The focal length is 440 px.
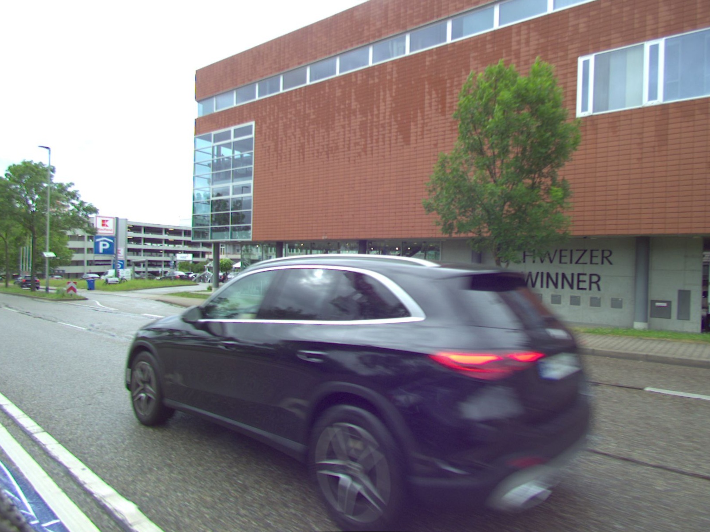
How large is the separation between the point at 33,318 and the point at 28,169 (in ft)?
67.7

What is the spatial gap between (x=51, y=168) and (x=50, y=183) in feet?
3.54

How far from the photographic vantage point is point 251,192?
31.9 metres

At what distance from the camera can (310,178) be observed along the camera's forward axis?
28530 millimetres

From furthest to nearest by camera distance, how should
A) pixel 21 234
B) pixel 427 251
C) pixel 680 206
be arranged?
1. pixel 21 234
2. pixel 680 206
3. pixel 427 251

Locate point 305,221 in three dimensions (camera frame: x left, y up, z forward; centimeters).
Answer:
(320, 282, 2867)

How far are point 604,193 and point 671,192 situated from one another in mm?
2340

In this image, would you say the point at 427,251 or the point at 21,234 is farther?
the point at 21,234

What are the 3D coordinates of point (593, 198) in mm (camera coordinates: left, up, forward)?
(-10159, 2780, 18594)

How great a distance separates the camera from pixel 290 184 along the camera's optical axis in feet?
97.2

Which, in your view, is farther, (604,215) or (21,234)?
(21,234)

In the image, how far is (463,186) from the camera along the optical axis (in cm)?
1390

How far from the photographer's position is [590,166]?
61.2 ft

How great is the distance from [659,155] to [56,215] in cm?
3923

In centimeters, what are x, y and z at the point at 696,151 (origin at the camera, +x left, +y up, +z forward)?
(-1295, 420, 1644)

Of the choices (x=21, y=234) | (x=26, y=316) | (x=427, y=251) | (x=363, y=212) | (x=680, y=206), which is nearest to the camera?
(x=427, y=251)

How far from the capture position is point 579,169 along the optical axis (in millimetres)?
18903

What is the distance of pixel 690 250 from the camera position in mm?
18177

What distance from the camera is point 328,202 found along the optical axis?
27.6 m

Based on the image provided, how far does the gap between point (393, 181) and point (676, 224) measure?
1325 cm

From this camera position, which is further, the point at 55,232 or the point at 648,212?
the point at 55,232

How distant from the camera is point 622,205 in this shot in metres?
17.9

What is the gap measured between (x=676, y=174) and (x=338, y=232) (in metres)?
16.9
